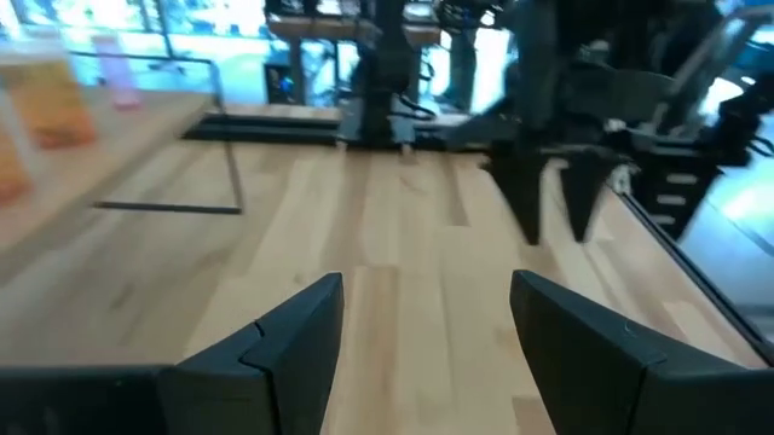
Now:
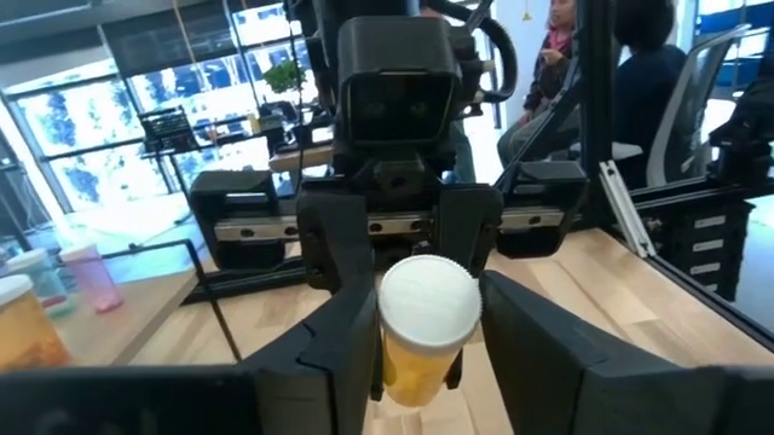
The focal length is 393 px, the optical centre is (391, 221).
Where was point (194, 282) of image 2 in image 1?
[209, 106]
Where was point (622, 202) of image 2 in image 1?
hidden
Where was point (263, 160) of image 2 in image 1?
[254, 21]
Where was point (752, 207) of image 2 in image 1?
[720, 173]
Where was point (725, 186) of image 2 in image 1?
[710, 150]
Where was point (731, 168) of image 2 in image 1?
[721, 136]
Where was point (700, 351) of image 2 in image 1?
[641, 269]
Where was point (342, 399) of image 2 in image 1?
on the gripper
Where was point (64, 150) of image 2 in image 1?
out of view
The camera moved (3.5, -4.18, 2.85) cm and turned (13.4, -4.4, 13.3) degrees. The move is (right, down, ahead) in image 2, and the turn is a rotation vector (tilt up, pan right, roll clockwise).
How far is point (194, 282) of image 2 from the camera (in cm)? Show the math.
In image 1: (209, 106)
Lens distortion: small
With the camera's turn undone = (209, 106) rotated by (-13.4, 4.4, -13.3) degrees = (239, 241)
Shift in x = 239 - 194 = 45 px
Pixels from centre = 239 - 391 = -152 px
Depth = (focal length * move right - pixels from centre * move ahead) / shift = (393 * 3.5 - (-152) * 2.85) / 45 = (1375.5 - (-433.2)) / 45 = 1808.7 / 45 = 40.2 cm
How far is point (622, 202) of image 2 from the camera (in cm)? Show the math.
In image 1: hidden, so can't triangulate
Depth: about 58.4 cm
